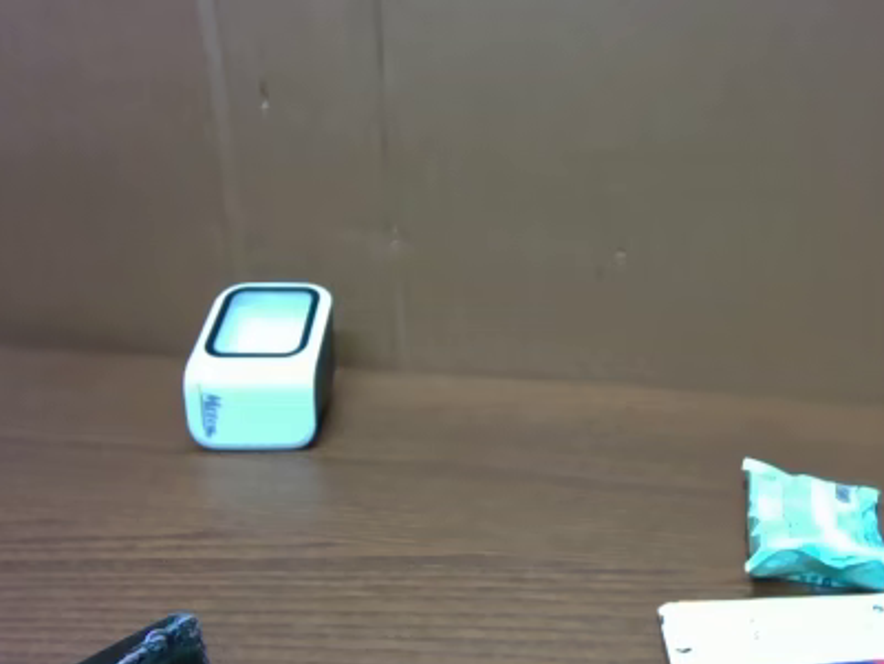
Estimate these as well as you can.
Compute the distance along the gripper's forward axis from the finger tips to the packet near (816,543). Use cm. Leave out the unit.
24.1

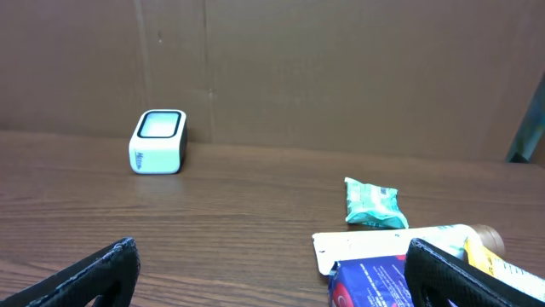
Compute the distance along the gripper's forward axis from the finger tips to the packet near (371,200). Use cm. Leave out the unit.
27.4

